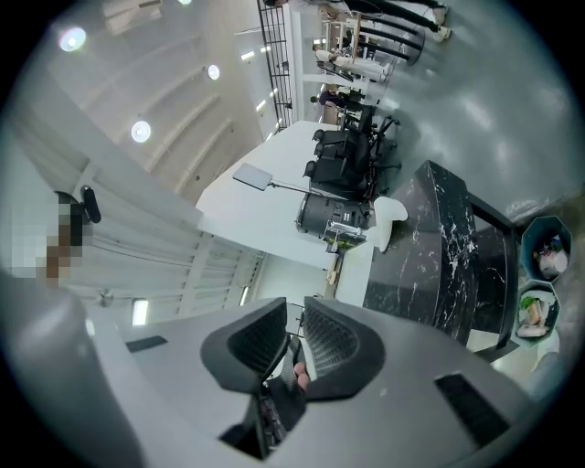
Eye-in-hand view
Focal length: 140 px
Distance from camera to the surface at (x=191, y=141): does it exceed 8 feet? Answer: yep
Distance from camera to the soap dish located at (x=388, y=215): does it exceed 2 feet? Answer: nope
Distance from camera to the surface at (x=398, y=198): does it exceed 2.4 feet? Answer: nope
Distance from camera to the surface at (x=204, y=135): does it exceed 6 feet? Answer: yep
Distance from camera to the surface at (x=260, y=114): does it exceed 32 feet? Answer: nope
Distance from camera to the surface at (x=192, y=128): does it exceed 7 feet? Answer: yep
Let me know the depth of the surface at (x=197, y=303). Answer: about 8.3 feet
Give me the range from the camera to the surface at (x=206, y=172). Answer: about 17.8 feet
